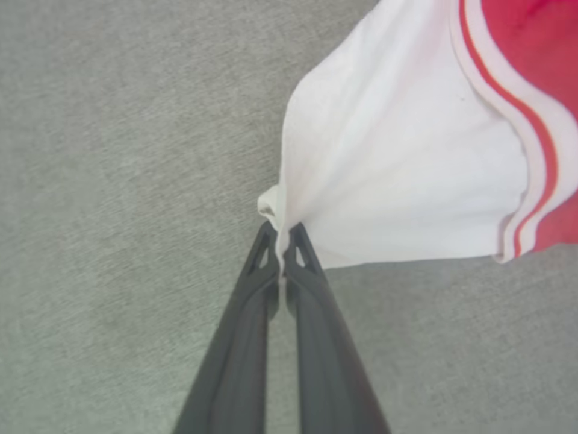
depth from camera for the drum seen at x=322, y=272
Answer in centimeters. Drum not found
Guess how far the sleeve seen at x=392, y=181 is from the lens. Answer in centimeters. 12.7
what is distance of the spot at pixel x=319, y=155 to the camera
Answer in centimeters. 12.3
